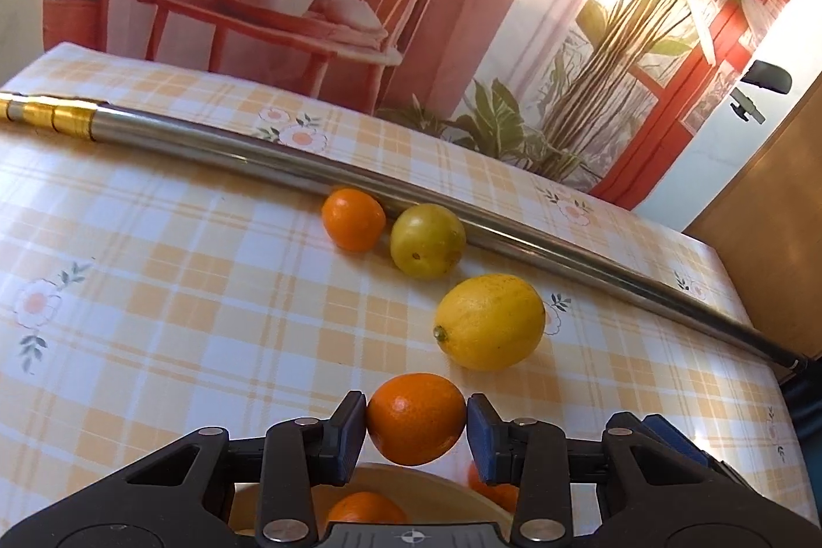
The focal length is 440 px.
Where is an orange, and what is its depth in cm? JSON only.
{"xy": [416, 416], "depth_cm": 13.0}
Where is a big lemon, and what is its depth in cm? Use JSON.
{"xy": [491, 318], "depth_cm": 21.9}
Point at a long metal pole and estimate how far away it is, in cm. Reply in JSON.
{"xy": [83, 119], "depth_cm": 22.2}
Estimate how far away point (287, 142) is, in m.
0.315
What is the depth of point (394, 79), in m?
0.629
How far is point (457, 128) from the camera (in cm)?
68.9
